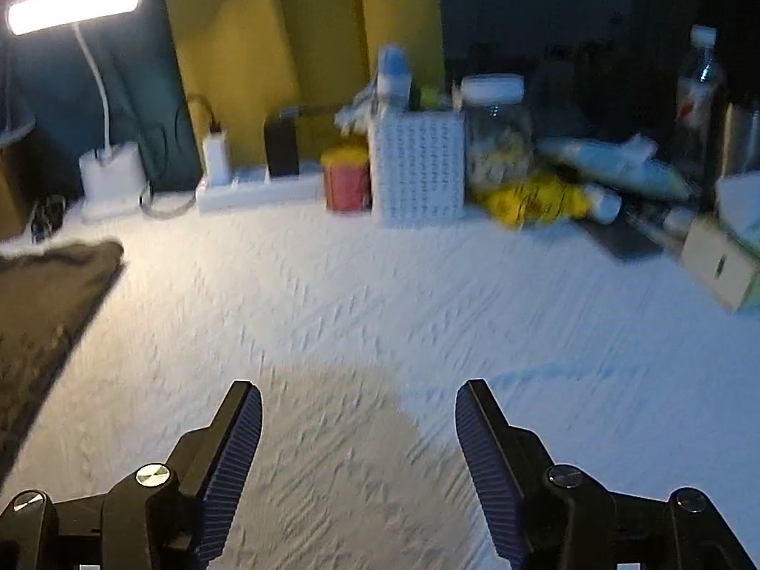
Query: Where would the desk lamp land, bottom or top, once the image is given a quarter-turn clockwise?
Result: Top
Query: Is the claim 'the desk lamp is not on the left side of the photo' correct?
Result: No
